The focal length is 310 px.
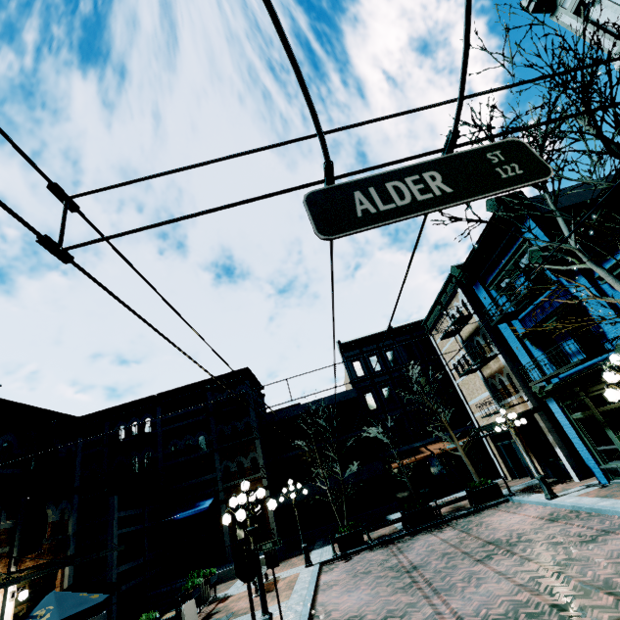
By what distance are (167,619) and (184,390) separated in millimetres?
15213

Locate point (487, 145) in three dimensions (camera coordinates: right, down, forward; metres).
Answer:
(1.35, -1.25, 2.39)

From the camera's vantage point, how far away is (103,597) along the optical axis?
355 inches

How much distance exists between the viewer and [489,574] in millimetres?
8323

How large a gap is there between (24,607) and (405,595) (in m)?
15.0

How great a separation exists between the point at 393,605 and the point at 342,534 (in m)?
7.90

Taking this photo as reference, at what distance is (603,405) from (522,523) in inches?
212

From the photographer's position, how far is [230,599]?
1341 centimetres

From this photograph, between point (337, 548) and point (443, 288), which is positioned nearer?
point (337, 548)

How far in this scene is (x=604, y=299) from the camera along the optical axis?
664cm

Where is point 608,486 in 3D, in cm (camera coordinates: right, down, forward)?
(1154, 682, 1217)

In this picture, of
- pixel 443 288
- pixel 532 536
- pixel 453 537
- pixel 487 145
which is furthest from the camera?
pixel 443 288

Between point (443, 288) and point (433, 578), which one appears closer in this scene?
point (433, 578)

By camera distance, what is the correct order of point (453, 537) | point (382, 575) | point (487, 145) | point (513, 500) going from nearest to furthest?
point (487, 145), point (382, 575), point (453, 537), point (513, 500)

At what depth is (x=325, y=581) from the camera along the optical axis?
40.1 feet

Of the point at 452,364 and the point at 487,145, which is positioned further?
the point at 452,364

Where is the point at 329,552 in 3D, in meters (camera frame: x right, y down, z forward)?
(0.98, 12.42, 16.06)

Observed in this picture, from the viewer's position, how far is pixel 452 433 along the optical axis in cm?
1750

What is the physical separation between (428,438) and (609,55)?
24695 mm

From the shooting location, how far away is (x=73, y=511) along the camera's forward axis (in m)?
15.5

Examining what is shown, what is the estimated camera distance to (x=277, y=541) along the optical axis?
7957 millimetres

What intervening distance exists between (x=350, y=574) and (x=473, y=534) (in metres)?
4.99

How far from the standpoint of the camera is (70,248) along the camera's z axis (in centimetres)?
220
